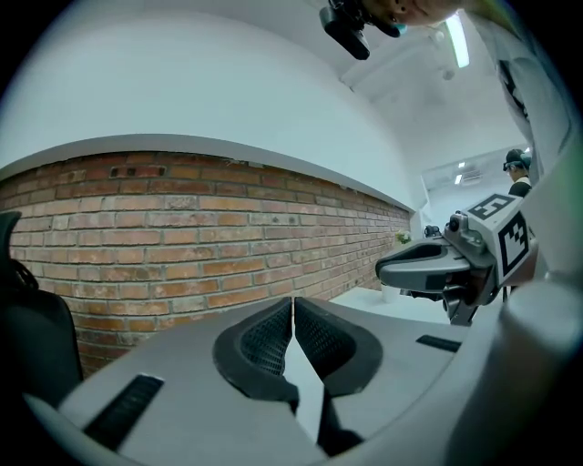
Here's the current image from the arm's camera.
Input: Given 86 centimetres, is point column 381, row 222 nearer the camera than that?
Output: no
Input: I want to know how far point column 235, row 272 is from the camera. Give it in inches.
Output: 20.1 inches.
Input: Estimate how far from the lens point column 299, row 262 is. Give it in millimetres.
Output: Close to 681 millimetres.
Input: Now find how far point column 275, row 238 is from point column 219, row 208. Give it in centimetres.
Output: roughly 27.0 centimetres
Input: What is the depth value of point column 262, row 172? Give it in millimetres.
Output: The camera is 620 millimetres from point column 262, row 172.
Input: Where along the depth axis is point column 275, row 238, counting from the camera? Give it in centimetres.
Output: Around 62.2 centimetres.
